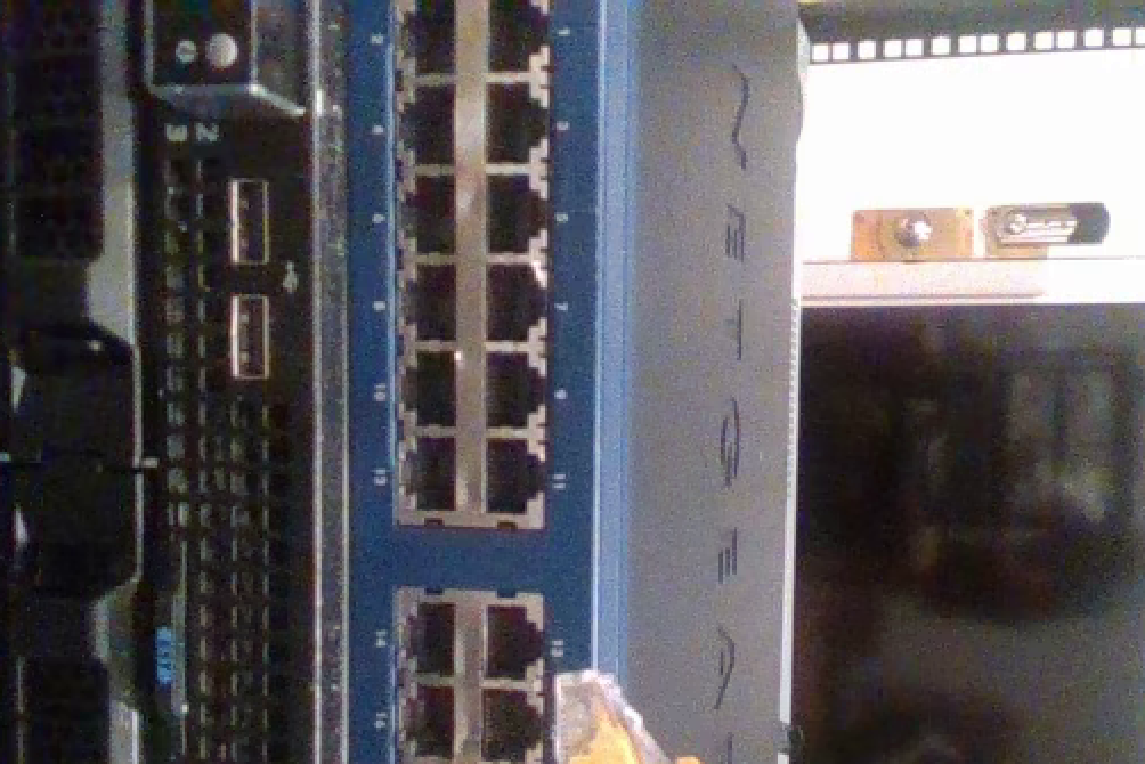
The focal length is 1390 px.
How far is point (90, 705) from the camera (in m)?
0.234
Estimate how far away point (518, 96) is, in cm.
22.4
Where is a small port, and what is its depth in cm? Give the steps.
Location: (249, 210)
Edges: (248, 179), (248, 263)
Apparent size = 263 - 179 = 84 px
Physical size: about 1.3 cm
Depth = focal length * physical size / apparent size = 1390 * 1.3 / 84 = 21.5 cm
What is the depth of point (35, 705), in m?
0.235
